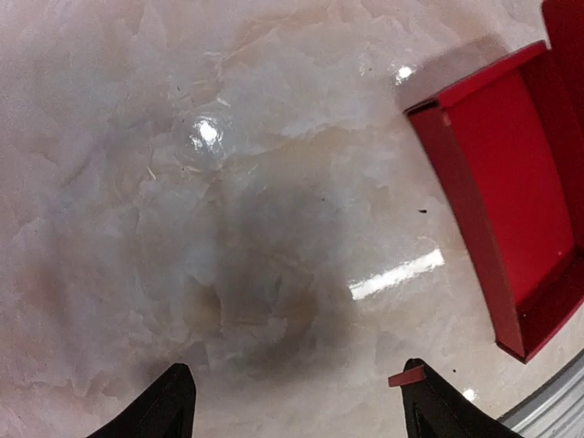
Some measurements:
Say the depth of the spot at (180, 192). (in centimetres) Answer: Depth: 10.9 centimetres.
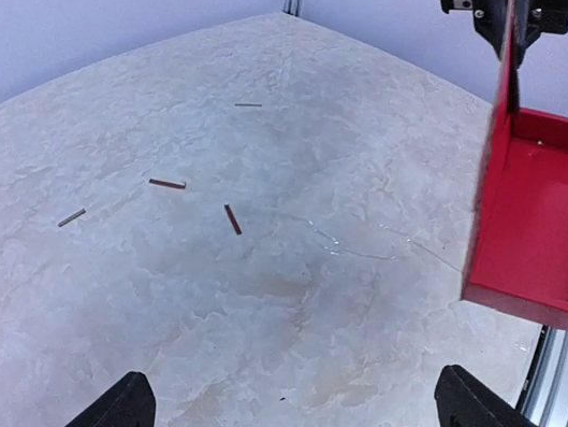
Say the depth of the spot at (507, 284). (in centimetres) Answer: Depth: 15.9 centimetres.
